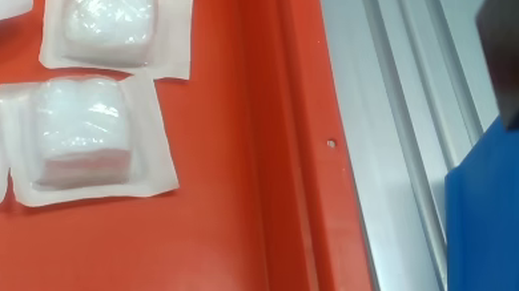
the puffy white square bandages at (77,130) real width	0.046 meters.
